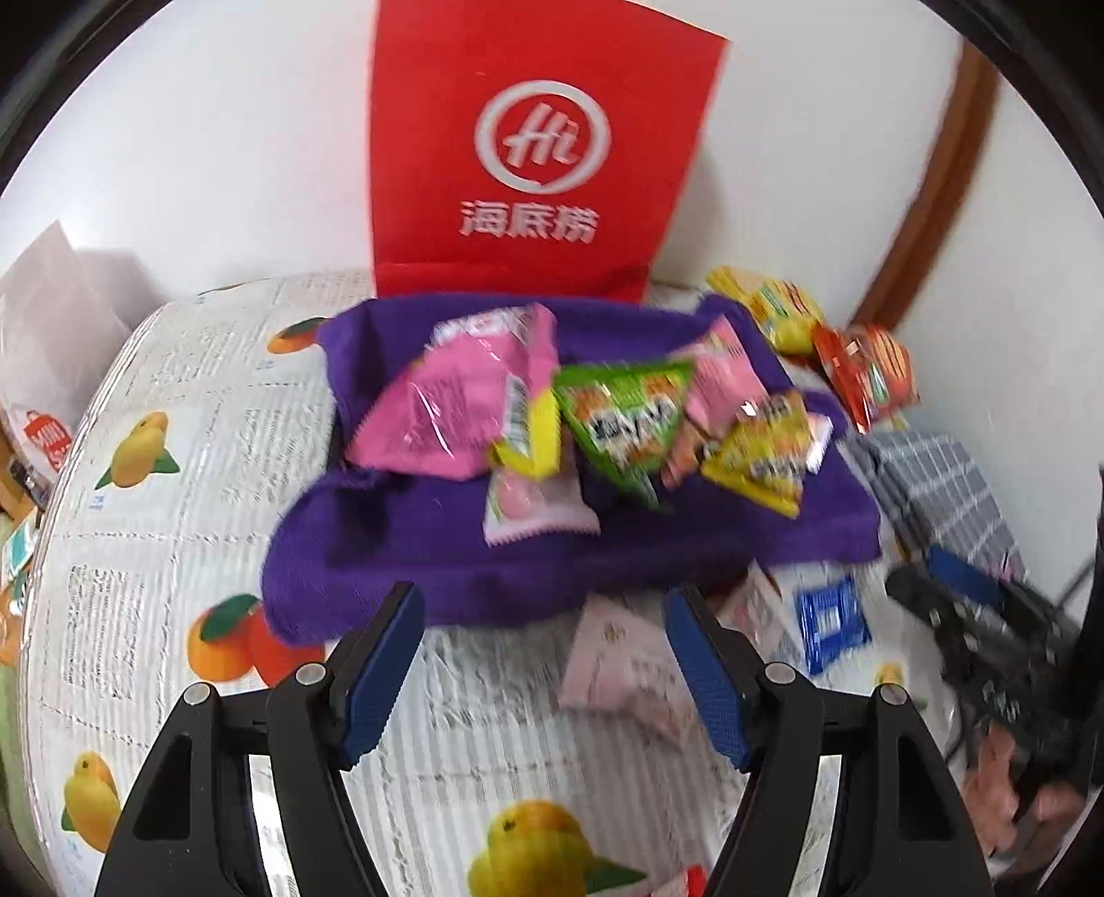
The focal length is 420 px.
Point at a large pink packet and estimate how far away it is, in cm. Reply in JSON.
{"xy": [466, 397], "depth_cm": 19.4}
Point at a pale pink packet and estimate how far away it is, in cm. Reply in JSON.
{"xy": [726, 381], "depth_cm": 21.2}
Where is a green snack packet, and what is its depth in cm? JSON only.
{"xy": [622, 412], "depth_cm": 19.4}
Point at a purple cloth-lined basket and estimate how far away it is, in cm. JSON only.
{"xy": [362, 530], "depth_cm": 18.3}
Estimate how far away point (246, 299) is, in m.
0.307
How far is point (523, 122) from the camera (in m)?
0.196
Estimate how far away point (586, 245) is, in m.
0.283
